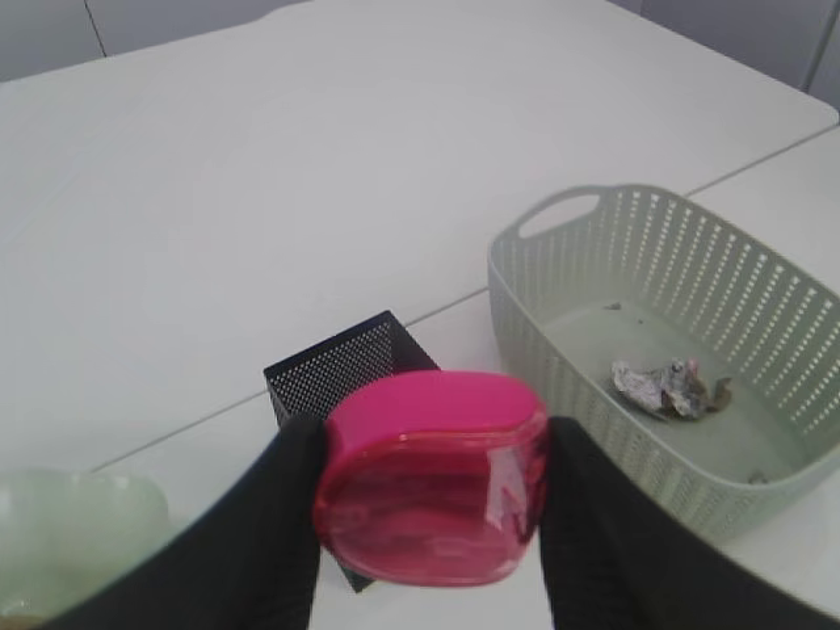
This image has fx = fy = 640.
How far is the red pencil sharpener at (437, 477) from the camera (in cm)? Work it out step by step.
True span ~ 3.6 cm
Edge pixels: (326, 470), (543, 485)
Span in pixels = sqrt((543 - 326)**2 + (485 - 470)**2) = 218 px
Distance = focal length * true span / span in pixels = 640 * 3.6 / 218 = 10.6 cm
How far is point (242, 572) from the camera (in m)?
0.071
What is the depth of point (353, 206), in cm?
58.4
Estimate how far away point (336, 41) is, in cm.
84.0
